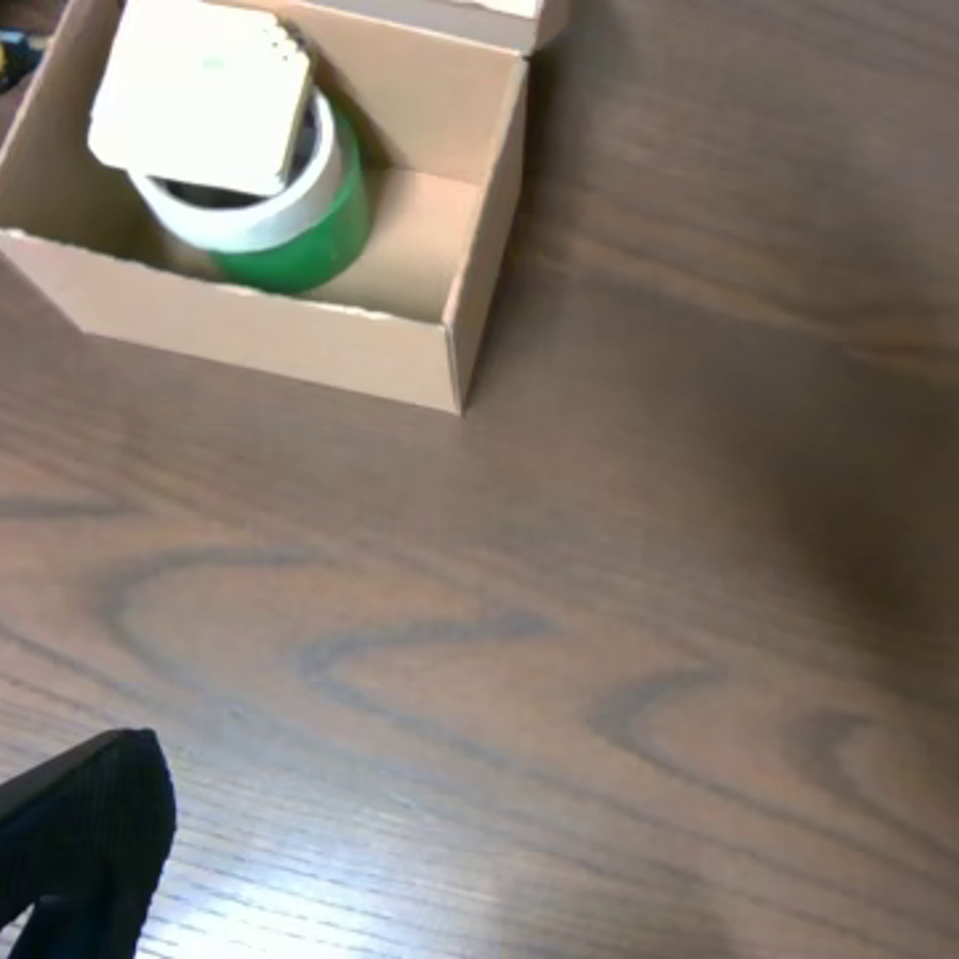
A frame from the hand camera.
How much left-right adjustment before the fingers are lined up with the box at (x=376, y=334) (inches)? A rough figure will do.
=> left: 3
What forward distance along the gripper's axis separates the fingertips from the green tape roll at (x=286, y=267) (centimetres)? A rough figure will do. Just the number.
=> 33
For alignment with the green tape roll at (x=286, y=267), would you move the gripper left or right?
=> left
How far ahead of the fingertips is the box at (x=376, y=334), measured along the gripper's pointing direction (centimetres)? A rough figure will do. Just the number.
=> 26
